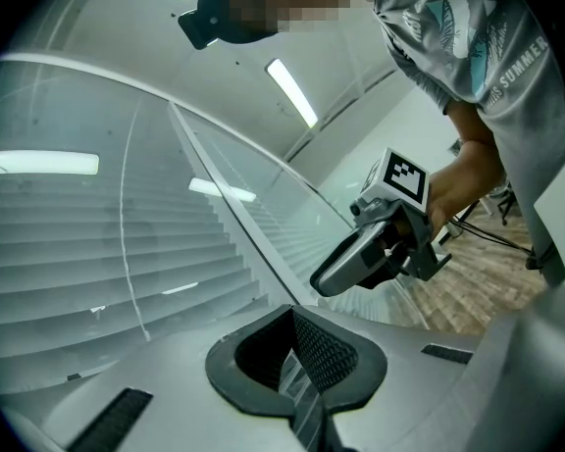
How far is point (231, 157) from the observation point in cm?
64.4

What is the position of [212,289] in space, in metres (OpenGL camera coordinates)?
(-0.082, -0.074, -0.154)

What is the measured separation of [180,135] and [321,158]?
10.216ft

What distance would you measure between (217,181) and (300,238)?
296 mm

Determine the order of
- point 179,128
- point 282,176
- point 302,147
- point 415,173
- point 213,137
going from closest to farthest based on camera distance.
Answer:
point 415,173 < point 179,128 < point 213,137 < point 282,176 < point 302,147

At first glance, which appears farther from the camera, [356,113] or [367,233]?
[356,113]

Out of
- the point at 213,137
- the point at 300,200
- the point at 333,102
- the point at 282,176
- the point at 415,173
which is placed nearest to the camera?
the point at 415,173

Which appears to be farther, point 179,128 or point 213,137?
point 213,137

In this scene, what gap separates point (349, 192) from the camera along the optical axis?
8.475 feet

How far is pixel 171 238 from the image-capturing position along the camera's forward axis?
0.16 m

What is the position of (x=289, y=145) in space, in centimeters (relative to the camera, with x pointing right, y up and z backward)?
(17.1, 193.9, -332.6)

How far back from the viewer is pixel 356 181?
2.54 metres

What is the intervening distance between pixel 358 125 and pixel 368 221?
362.0 cm

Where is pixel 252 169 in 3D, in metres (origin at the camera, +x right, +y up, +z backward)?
(-0.152, 0.290, -0.722)

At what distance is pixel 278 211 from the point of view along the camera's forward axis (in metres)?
0.52

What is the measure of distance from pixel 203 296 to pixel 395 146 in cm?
341.0

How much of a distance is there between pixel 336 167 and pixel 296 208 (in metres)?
2.57

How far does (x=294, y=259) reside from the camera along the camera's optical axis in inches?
13.69

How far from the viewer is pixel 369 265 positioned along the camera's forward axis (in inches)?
5.41

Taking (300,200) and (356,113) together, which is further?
(356,113)

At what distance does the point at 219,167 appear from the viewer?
0.45m

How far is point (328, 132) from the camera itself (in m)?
3.03

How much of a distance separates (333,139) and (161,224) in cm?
360.5
